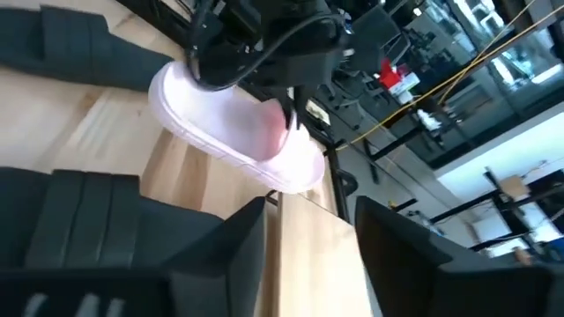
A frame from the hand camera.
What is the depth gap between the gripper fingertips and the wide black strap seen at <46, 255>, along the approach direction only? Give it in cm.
Roughly 8.5 centimeters.
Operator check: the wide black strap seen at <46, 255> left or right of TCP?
The wide black strap seen at <46, 255>? left.
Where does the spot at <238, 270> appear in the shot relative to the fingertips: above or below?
In the shot, the spot at <238, 270> is below the fingertips.
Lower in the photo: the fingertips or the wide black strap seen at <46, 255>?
In the photo, the wide black strap seen at <46, 255> appears lower than the fingertips.
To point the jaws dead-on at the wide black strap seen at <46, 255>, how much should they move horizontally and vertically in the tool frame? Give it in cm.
Move 20.0 centimeters left and 9.3 centimeters down.
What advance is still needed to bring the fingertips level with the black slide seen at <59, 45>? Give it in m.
0.264 meters forward.
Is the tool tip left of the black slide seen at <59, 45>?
No
